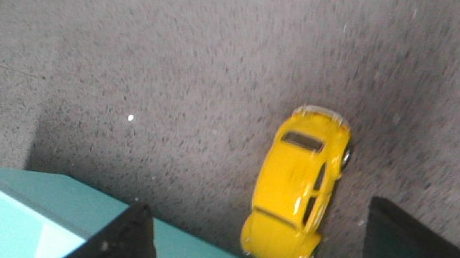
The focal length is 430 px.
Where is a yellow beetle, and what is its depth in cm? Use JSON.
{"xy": [307, 158], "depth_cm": 24.6}
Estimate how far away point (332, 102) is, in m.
0.279
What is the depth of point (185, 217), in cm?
31.4
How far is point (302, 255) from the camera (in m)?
0.254
